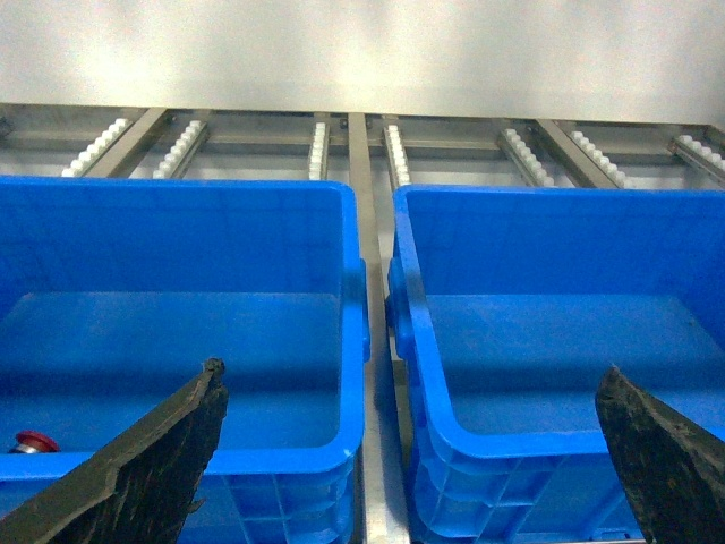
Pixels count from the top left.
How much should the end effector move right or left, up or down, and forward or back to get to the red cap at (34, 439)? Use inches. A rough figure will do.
12 to the left, 10 down and 8 forward
